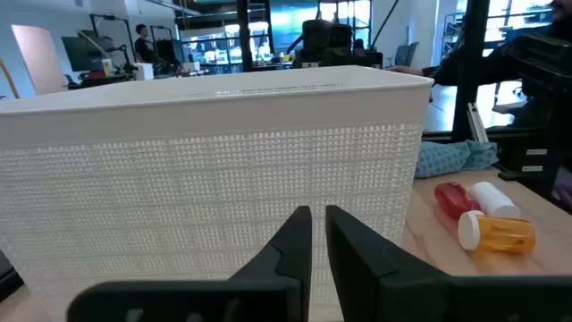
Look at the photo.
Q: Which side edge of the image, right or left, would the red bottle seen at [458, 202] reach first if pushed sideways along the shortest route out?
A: Right.
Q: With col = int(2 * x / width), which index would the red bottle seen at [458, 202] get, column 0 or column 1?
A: Column 1.
